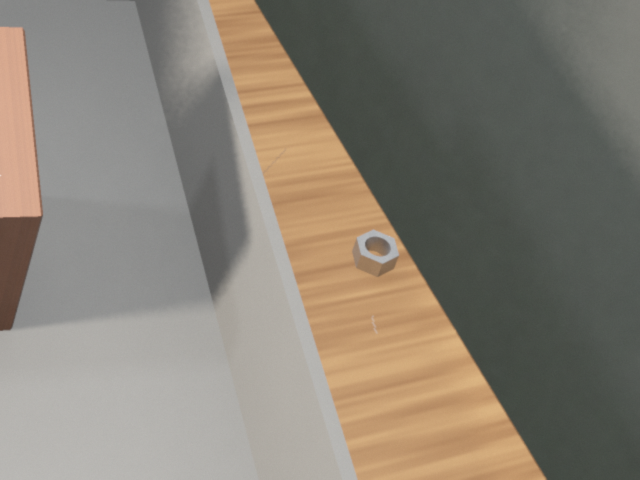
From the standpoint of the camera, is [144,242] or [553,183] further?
[553,183]

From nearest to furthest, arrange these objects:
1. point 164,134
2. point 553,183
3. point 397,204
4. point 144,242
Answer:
point 144,242, point 164,134, point 553,183, point 397,204

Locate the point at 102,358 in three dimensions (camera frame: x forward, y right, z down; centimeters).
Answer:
(50.8, -7.8, 4.2)

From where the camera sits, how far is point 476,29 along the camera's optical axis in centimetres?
82.5

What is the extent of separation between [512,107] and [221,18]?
21.3 centimetres

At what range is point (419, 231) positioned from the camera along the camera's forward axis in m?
0.923

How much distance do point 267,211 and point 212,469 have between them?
9.1cm

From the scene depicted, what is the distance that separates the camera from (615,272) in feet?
2.447

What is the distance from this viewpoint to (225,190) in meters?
0.515

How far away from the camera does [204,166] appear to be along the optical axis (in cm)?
54.2

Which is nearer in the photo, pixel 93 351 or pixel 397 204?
pixel 93 351

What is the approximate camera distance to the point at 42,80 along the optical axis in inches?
23.67

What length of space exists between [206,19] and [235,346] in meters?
0.126

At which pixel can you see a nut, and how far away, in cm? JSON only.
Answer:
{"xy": [376, 245], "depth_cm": 57.7}

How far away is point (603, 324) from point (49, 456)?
1.237 ft

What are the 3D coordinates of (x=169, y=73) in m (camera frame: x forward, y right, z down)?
(0.592, -0.063, -0.069)

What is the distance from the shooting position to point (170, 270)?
54.4cm

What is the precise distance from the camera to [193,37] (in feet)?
1.810
